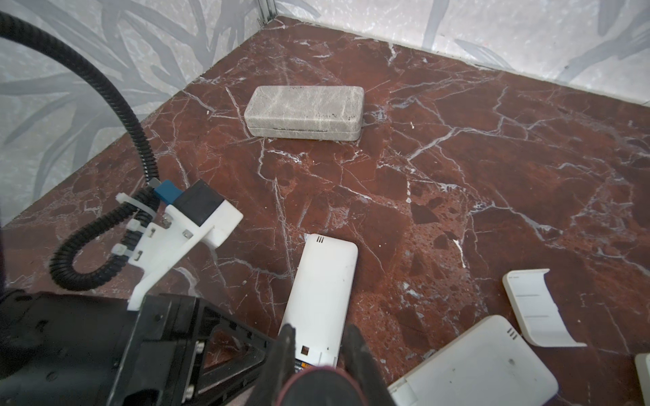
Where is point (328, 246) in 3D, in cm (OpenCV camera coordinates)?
(1.2, 3.9, 22.8)

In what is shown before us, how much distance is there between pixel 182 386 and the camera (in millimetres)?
121

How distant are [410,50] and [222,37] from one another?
1.358ft

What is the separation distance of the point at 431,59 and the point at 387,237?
1.012 ft

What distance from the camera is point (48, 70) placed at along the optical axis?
0.349 m

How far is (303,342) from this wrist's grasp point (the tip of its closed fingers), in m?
0.113

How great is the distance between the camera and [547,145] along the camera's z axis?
270mm

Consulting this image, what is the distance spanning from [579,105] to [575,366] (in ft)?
0.963

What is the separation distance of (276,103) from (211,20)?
1.120 feet

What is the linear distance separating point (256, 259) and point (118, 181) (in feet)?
0.840

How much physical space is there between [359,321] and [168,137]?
37.7cm

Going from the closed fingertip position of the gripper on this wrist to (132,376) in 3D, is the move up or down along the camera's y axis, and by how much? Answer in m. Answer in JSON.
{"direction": "down", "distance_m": 0.025}

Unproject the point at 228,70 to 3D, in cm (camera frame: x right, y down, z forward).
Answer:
(-16.9, -24.0, 43.7)

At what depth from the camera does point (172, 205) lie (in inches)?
6.50

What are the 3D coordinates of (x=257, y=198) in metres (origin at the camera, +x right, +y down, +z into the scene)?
(-0.074, -0.008, 0.289)

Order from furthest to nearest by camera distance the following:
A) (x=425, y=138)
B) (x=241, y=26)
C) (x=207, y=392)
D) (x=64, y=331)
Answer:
1. (x=241, y=26)
2. (x=425, y=138)
3. (x=207, y=392)
4. (x=64, y=331)

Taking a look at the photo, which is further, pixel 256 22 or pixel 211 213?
pixel 256 22

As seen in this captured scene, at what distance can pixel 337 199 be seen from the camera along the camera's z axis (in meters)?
0.272

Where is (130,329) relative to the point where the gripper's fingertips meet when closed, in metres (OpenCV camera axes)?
(-0.104, 0.015, 0.034)

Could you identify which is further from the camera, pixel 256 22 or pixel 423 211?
pixel 256 22

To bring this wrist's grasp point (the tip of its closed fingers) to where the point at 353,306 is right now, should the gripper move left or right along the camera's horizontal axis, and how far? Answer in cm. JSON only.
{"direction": "right", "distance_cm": 3.6}

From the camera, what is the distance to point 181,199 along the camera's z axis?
168 mm

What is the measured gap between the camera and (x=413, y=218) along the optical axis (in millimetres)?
249

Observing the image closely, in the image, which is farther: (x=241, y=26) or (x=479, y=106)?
(x=241, y=26)

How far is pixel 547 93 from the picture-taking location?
307 mm

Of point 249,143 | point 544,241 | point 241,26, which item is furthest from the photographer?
point 241,26

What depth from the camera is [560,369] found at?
17.7cm
